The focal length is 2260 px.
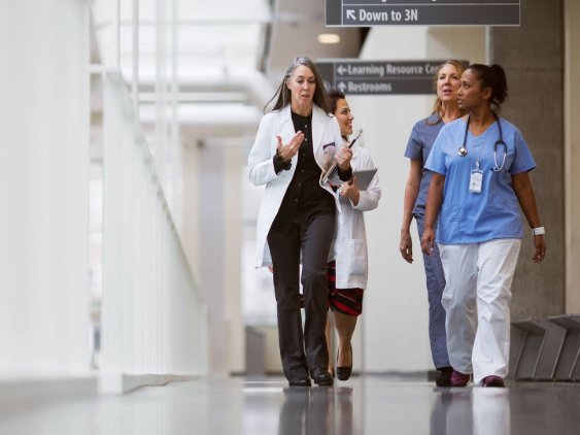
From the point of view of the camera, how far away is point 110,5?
32.5 feet

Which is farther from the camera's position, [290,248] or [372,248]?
[372,248]

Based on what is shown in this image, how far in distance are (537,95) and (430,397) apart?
10336mm

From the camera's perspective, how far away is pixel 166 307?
51.3 ft

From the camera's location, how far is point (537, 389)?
10.5m

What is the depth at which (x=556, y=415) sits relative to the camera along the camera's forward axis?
18.8 ft

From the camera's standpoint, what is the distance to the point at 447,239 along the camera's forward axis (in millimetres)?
11367

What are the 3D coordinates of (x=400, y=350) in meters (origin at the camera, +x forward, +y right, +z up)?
(23.47, 1.14, -1.38)

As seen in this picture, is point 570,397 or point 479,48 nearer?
point 570,397

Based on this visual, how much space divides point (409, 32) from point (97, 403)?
1532 centimetres

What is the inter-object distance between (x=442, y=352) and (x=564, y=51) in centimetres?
673

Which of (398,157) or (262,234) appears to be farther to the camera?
(398,157)

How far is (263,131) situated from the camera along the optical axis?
37.4 ft

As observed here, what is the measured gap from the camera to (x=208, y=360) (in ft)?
137

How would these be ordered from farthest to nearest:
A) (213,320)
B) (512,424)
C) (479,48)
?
(213,320) > (479,48) > (512,424)

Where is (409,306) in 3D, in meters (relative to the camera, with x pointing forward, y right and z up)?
(23.05, 1.22, -0.91)

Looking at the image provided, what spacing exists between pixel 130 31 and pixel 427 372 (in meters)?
9.11

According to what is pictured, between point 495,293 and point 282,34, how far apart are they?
17.4 m

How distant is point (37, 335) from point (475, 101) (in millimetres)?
5654

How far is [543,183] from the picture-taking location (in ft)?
60.0

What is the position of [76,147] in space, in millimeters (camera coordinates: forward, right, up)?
(7625, -718, 234)

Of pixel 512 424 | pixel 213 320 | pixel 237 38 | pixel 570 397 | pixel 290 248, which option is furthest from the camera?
pixel 213 320

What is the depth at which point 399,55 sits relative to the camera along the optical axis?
23.1 meters
